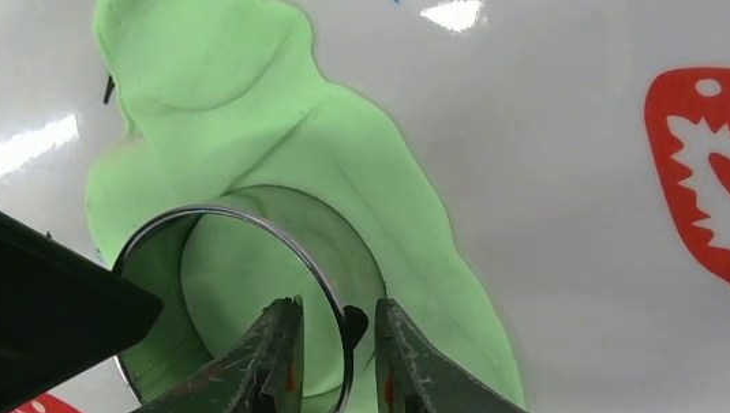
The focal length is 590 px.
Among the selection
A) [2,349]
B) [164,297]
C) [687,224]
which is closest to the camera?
[2,349]

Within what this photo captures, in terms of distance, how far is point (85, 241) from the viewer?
192 millimetres

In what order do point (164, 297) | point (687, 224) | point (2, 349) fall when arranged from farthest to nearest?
point (164, 297)
point (687, 224)
point (2, 349)

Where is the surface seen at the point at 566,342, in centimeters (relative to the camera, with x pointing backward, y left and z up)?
(-15.5, -5.3, -3.6)

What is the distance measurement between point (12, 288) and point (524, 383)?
0.13 meters

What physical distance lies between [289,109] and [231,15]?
0.03 meters

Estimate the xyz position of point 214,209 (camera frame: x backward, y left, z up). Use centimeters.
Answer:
(-16.1, 4.1, -0.1)

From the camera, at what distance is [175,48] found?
0.16 meters

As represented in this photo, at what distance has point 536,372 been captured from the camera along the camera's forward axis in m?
0.16

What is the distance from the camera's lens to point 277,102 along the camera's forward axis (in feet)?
0.52

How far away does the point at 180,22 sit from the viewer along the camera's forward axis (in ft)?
0.53

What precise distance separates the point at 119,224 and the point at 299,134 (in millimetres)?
70

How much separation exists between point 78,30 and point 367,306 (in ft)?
0.38

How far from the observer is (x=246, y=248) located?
17.2cm

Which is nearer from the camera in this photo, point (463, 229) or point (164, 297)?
point (463, 229)

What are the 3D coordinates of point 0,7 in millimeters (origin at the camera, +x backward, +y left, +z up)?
(-177, 110, 60)

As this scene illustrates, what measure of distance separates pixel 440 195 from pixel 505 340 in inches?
1.71

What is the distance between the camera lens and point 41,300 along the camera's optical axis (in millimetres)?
123

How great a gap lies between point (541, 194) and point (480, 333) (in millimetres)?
41

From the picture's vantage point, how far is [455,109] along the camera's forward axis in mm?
147

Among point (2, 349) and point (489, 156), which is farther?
point (489, 156)

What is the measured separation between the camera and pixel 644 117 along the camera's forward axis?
13.6cm
